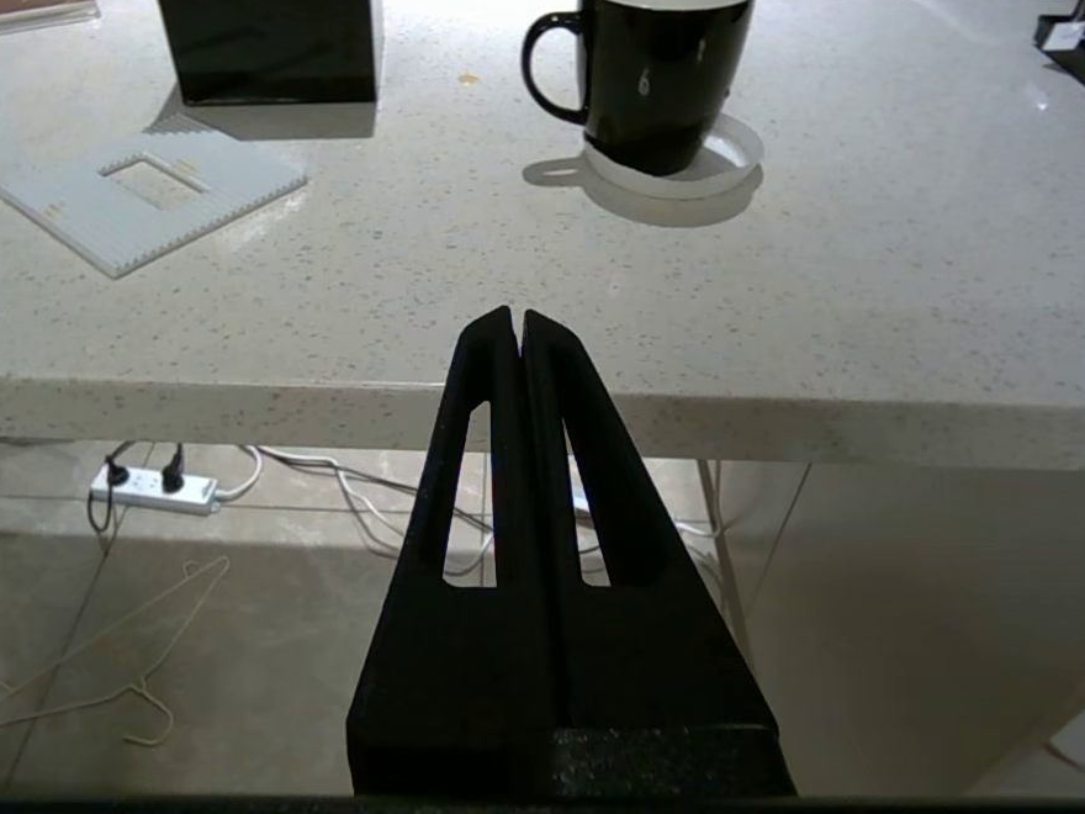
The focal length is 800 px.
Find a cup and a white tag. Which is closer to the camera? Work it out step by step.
Cup: pixel (659, 22), depth ≈ 39.8 cm
White tag: pixel (1069, 32), depth ≈ 56.4 cm
Depths: 39.8 < 56.4
Answer: cup
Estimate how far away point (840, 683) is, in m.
0.807
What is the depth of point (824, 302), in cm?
38.1
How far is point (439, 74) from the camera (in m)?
0.583
